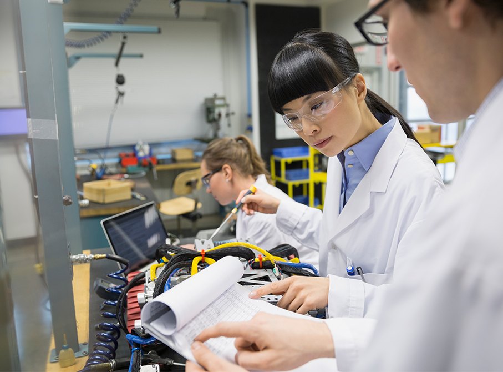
Question: Guess the length of the woman's safety glasses at x=316, y=107. No need to be exact.
Answer: 0.2 metres

Question: I need the length of the yellow-handled screwdriver at x=233, y=211. No need to be exact.
Answer: 0.2 metres

Question: The woman's safety glasses at x=316, y=107 or the yellow-handled screwdriver at x=233, y=211: which one is farther away from the camera?
Answer: the yellow-handled screwdriver

